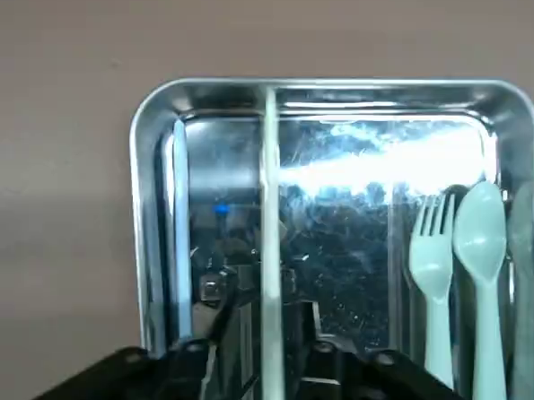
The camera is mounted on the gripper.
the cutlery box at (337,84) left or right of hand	right
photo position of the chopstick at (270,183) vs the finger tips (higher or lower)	higher
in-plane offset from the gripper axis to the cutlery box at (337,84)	31 mm to the right, 107 mm up
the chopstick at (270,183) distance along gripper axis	26 mm
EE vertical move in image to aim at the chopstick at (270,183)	up
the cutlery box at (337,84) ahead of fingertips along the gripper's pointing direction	27 mm
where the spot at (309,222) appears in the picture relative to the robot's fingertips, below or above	above
